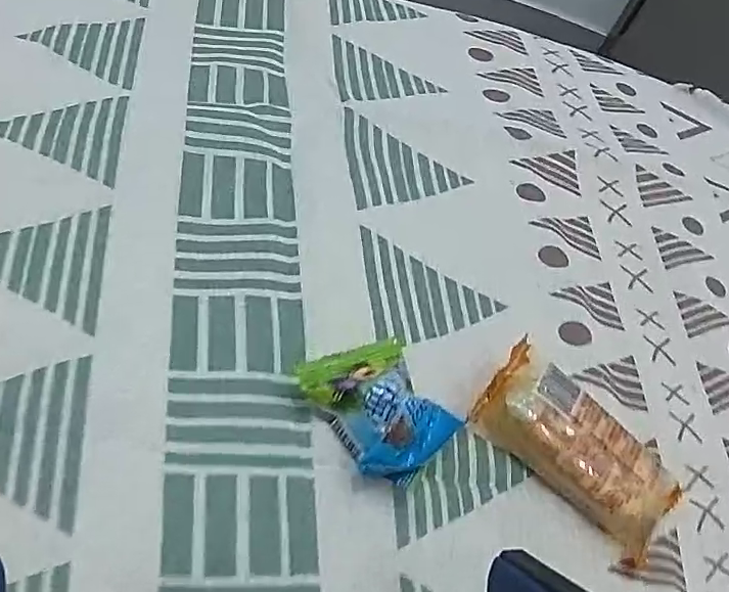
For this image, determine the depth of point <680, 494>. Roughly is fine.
approximately 301mm
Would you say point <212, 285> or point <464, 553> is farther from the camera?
point <212, 285>
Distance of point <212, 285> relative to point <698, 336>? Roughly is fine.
approximately 260mm
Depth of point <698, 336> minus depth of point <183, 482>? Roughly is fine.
approximately 140mm
